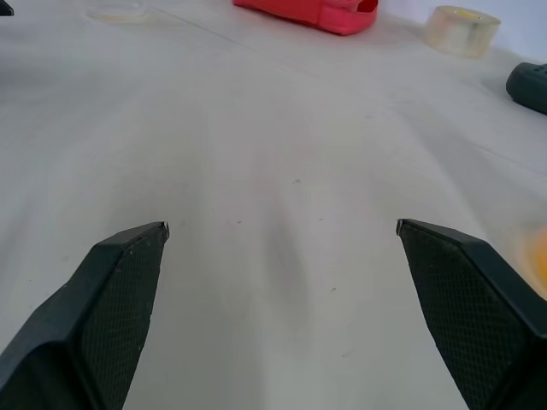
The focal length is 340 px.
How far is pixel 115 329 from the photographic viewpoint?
66mm

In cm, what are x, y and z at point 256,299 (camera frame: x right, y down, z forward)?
(-0.5, 5.1, 18.0)

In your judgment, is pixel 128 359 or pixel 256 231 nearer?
pixel 128 359

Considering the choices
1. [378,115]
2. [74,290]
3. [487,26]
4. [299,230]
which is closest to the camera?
[74,290]

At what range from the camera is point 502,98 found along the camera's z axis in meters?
0.45

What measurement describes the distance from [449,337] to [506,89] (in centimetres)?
51.2

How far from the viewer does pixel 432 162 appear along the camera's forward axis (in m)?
0.30

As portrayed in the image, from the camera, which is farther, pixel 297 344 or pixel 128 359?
pixel 297 344

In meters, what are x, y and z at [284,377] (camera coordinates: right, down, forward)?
(0.008, 0.079, 0.151)

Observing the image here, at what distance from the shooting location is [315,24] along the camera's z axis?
53.8 cm

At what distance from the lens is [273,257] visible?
0.659 ft

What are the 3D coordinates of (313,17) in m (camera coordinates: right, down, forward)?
(0.074, -0.294, 0.530)

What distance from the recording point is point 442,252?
7.9 centimetres

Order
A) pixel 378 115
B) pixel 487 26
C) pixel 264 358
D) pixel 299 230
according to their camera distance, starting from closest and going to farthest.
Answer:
pixel 264 358 → pixel 299 230 → pixel 378 115 → pixel 487 26

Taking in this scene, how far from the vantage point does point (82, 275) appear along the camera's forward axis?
0.217ft

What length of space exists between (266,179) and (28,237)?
151 millimetres

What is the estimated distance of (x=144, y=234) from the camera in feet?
0.28

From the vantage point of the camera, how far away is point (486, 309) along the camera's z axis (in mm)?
64

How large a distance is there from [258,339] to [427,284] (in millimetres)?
100

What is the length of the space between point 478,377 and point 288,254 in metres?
0.14

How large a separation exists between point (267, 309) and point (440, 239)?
11.4 cm

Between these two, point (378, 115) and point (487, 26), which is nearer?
point (378, 115)

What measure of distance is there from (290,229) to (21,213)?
0.531ft
